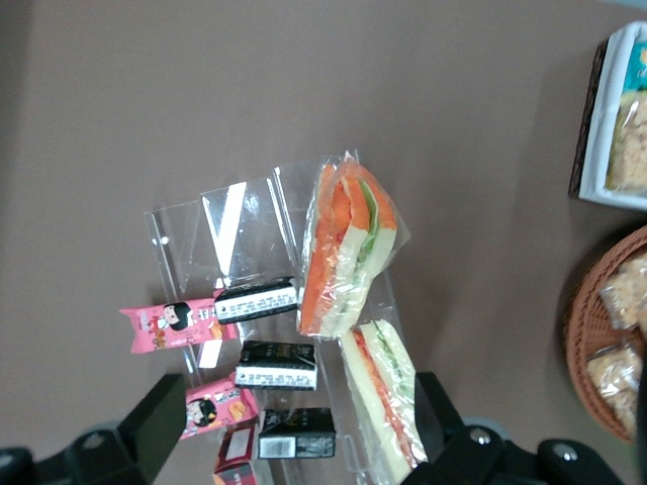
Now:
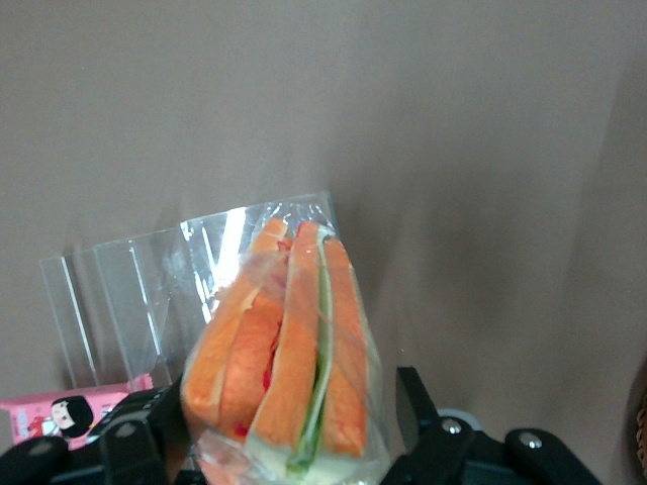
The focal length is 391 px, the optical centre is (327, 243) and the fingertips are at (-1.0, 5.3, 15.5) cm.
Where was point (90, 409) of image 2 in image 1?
[190, 311]
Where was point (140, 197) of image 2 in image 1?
[209, 168]
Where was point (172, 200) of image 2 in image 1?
[232, 169]
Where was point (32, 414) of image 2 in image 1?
[151, 314]
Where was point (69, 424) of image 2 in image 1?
[175, 321]
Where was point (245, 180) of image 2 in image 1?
[284, 154]
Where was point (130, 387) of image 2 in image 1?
[218, 292]
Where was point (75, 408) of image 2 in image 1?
[179, 310]
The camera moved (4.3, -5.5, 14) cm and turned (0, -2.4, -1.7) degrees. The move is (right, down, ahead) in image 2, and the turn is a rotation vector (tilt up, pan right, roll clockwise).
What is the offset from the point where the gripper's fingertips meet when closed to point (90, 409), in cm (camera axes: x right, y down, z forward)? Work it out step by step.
Same point in image 1: (190, 311)
Lens distortion: small
Corrected for the turn = (190, 311) rotated by (0, 2.4, 1.7) degrees = (206, 306)
Disparity in x = 206 - 90 = 116 px
Pixels from centre = 206 - 327 = -121 px
Depth = (focal length * move right - pixels from centre * move ahead) / disparity = (391 * 4.3 - (-121) * 14) / 116 = (1681.3 - (-1694)) / 116 = 3375.3 / 116 = 29.1 cm
Right of the camera ≈ -17.9 cm
Down from the camera ≈ 12.6 cm
Offset = (right, down, depth) - fingertips = (-17.9, 12.6, 29.1) - (-1.0, 5.3, 15.5) = (-16.9, 7.3, 13.6) cm
Is that point where the fingertips would close? no
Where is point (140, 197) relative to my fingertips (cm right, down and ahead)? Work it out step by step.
Same point in image 1: (209, 168)
Lens distortion: small
Corrected for the turn = (209, 168) rotated by (0, 2.4, 1.7) degrees = (229, 166)
Disparity in x = 229 - 140 = 89 px
Pixels from centre = 229 - 327 = -98 px
Depth = (focal length * move right - pixels from centre * move ahead) / disparity = (391 * 4.3 - (-98) * 14) / 89 = (1681.3 - (-1372)) / 89 = 3053.3 / 89 = 34.3 cm
Right of the camera ≈ -16.6 cm
Down from the camera ≈ -4.0 cm
Offset = (right, down, depth) - fingertips = (-16.6, -4.0, 34.3) - (-1.0, 5.3, 15.5) = (-15.6, -9.3, 18.8) cm
Is that point where the fingertips would close? no
